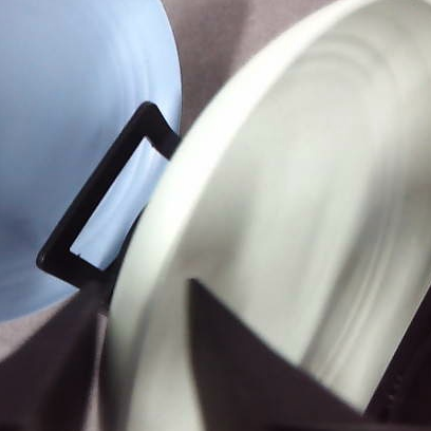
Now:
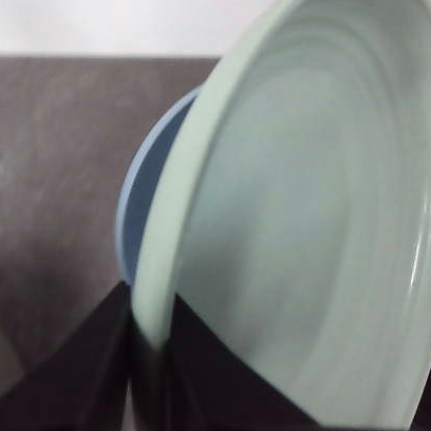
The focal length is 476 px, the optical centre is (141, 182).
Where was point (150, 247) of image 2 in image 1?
moved
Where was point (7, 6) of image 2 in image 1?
out of view
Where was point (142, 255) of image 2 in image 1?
moved
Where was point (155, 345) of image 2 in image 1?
on the gripper
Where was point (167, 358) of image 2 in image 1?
on the gripper
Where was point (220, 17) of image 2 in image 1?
out of view
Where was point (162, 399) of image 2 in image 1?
on the gripper
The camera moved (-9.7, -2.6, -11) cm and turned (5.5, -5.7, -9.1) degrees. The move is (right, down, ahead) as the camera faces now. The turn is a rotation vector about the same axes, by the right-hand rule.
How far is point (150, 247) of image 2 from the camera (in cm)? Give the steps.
Match in image 1: it moved, so can't triangulate
Depth by eye ≈ 9.7 cm
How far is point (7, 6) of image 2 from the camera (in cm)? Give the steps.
Match in image 1: out of view, so can't triangulate
Depth by eye ≈ 66.7 cm
